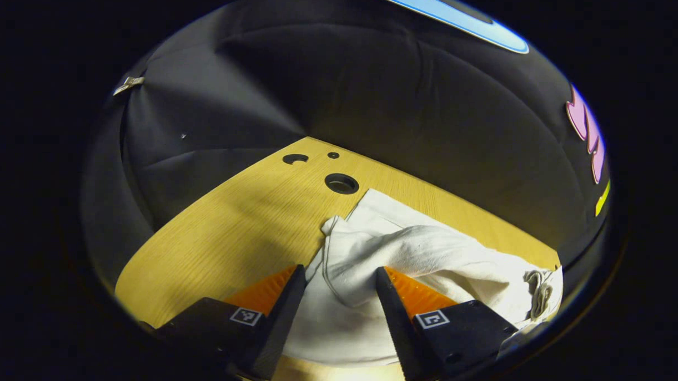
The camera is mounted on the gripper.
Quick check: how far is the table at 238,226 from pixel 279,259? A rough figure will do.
approx. 0.06 metres

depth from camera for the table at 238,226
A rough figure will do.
approx. 0.16 metres

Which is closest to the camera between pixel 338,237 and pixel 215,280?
pixel 215,280

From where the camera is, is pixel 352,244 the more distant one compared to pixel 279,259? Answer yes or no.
yes

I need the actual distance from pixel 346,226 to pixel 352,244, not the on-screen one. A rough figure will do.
approx. 0.03 metres

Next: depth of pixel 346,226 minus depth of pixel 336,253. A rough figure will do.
approx. 0.03 metres

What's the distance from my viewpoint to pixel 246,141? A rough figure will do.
approx. 0.38 metres

